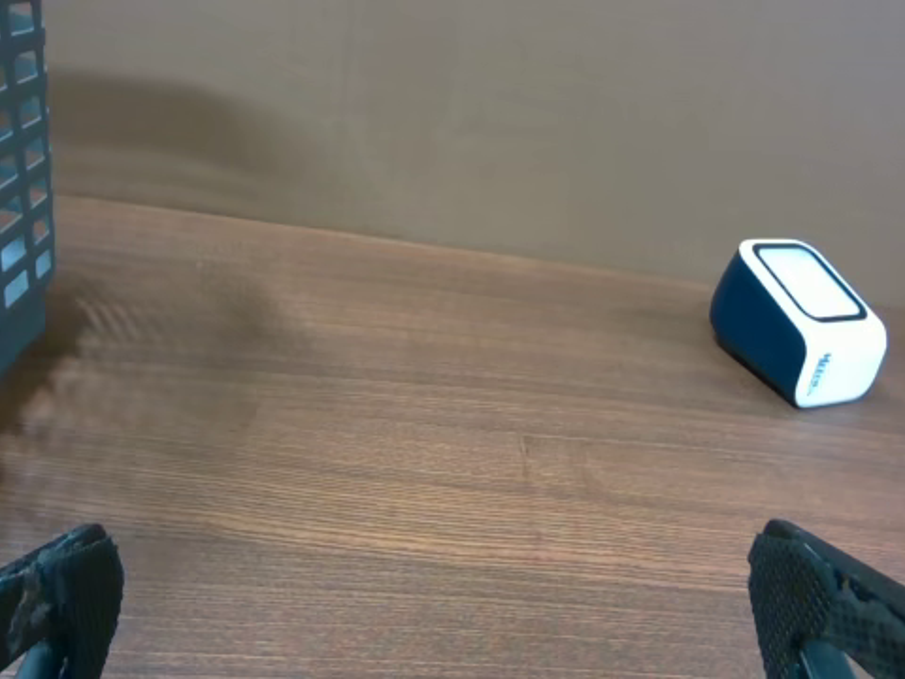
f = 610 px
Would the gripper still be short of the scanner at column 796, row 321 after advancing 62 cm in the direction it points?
Nope
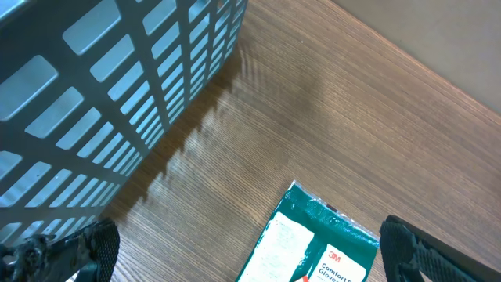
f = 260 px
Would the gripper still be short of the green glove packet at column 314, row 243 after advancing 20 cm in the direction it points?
Nope
